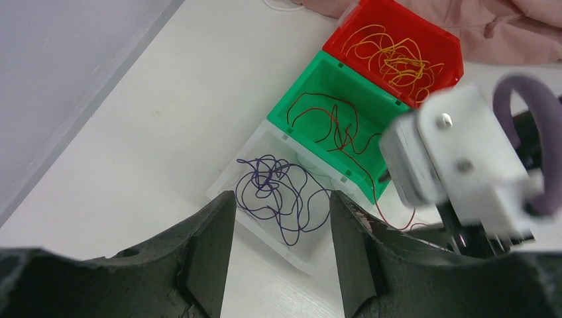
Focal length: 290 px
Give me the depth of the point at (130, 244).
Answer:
412 mm
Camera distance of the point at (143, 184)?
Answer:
429 mm
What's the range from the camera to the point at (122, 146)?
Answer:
441 mm
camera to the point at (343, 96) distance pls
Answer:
429 mm
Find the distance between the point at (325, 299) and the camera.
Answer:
392 mm
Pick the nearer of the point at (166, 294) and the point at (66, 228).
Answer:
the point at (166, 294)
